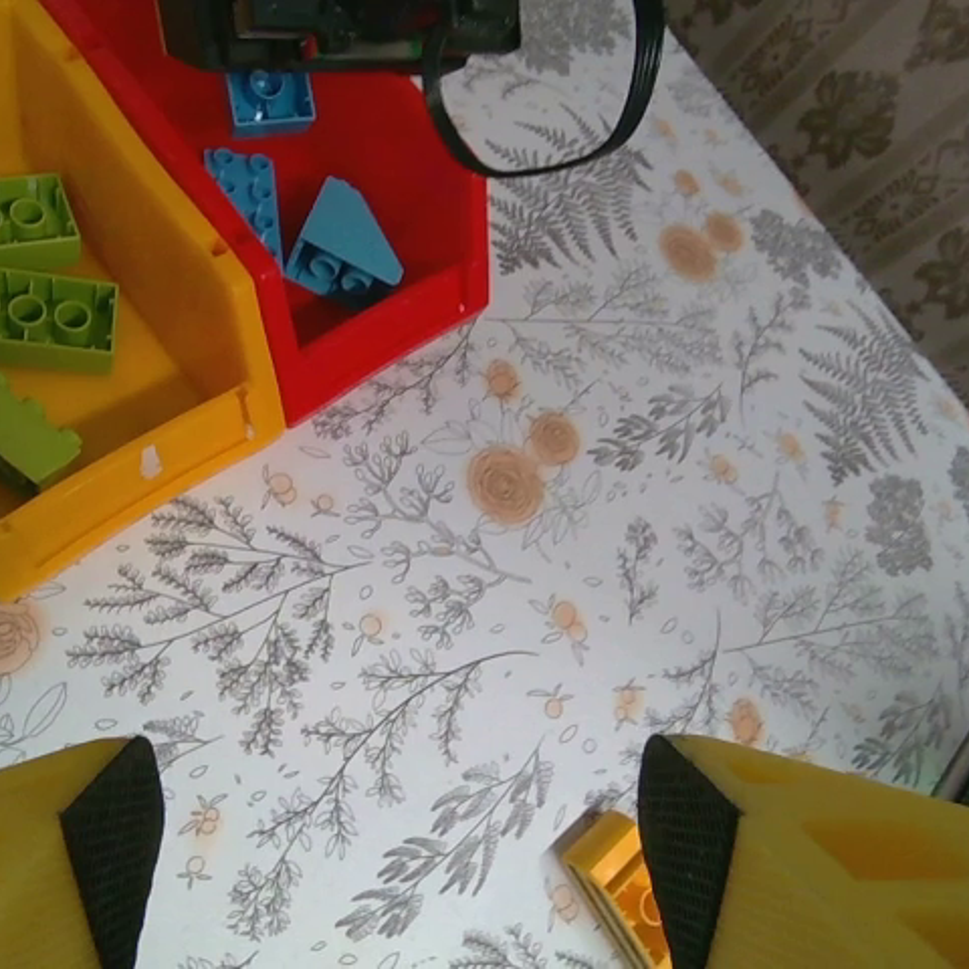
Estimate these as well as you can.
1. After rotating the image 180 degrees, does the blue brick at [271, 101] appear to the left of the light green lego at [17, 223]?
yes
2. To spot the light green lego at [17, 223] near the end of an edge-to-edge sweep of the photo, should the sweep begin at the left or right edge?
right
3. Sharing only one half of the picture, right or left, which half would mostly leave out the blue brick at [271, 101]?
right
